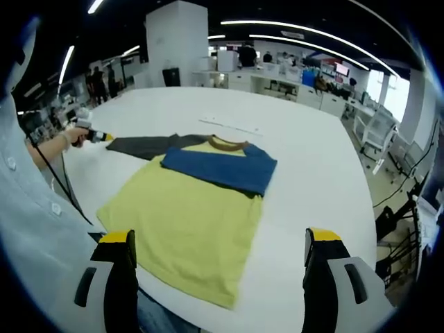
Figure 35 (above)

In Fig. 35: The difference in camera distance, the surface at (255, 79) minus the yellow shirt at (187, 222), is one hundred ninety-seven centimetres.
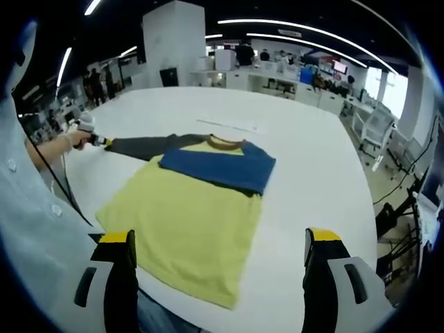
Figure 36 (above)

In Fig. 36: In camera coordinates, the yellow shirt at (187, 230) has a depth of twenty-six centimetres.
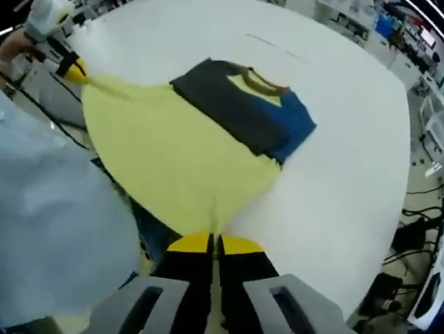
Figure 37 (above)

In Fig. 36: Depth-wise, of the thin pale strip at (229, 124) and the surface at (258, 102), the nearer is the thin pale strip at (229, 124).
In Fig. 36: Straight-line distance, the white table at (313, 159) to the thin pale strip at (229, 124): thirty-five centimetres.
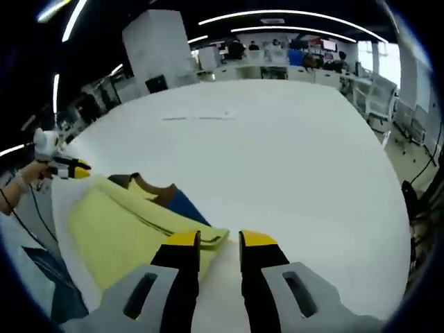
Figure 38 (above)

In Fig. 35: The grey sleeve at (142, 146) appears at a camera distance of forty-nine centimetres.
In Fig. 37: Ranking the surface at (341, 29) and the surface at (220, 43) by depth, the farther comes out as the surface at (341, 29).
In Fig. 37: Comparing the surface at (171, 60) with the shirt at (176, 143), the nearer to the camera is the shirt at (176, 143).
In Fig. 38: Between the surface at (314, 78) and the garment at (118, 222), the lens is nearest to the garment at (118, 222).
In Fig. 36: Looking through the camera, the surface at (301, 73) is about one hundred sixty-nine centimetres away.
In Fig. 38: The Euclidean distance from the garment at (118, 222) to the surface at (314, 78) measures two hundred thirty-one centimetres.
